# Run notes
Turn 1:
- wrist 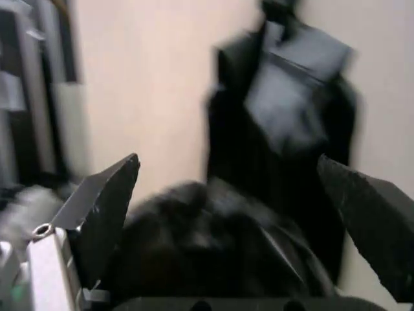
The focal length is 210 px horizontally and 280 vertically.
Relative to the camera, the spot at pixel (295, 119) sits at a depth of 0.224 m.
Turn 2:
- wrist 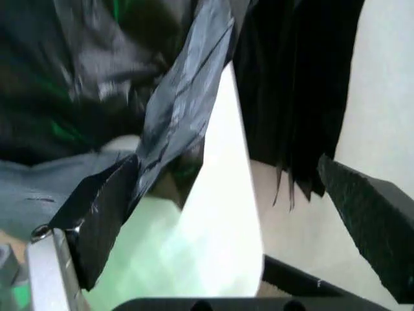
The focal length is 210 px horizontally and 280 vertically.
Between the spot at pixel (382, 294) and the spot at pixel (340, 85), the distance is 0.314 m.
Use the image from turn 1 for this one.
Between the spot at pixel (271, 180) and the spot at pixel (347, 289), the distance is 0.212 m.
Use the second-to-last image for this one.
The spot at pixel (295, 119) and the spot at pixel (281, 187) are 0.208 m apart.
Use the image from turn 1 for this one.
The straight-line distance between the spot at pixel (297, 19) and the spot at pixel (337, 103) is 0.137 m.
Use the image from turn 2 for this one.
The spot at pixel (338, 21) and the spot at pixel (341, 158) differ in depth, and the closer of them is the spot at pixel (338, 21).
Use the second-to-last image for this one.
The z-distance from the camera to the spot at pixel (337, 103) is 0.315 m.
